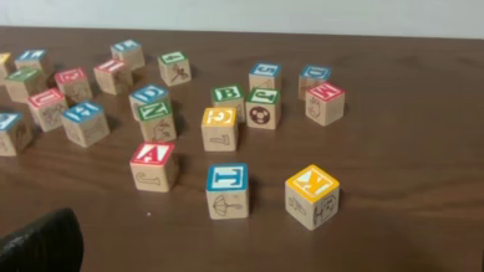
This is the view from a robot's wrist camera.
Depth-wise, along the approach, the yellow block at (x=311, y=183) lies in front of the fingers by 17.6 cm.
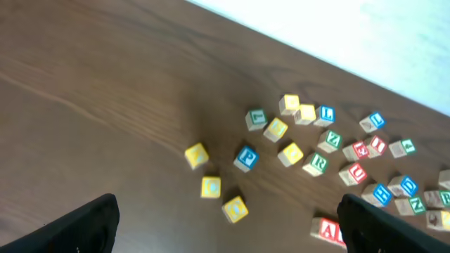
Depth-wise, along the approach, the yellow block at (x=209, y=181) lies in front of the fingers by 22.0 cm.
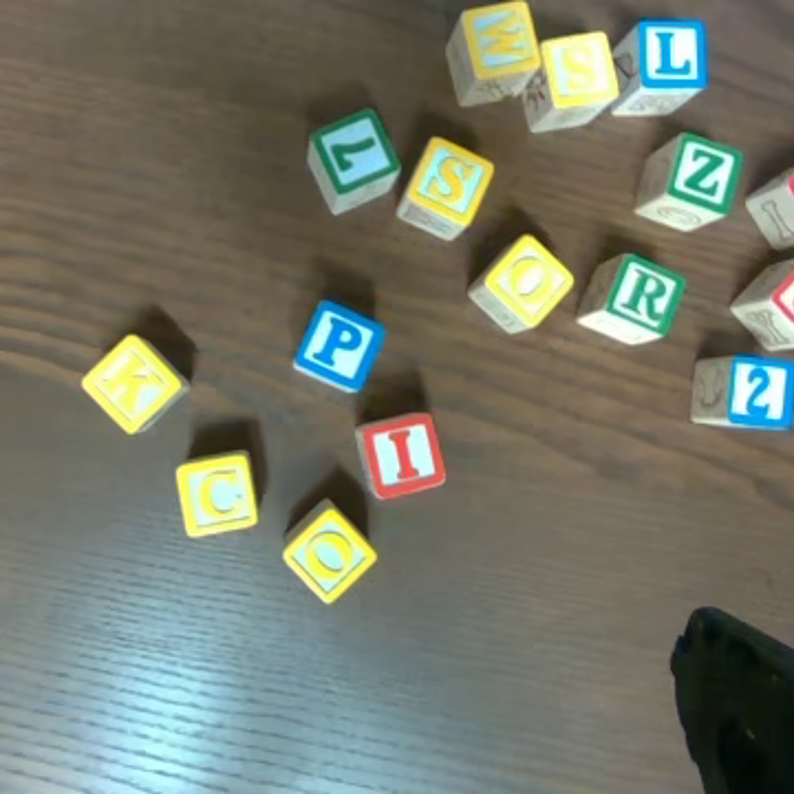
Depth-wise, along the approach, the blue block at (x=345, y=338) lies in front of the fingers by 20.8 cm.
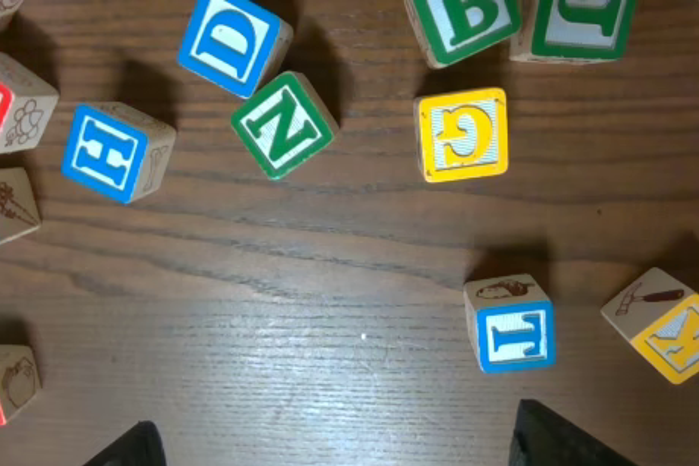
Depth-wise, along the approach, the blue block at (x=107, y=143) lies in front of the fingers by 12.0 cm.
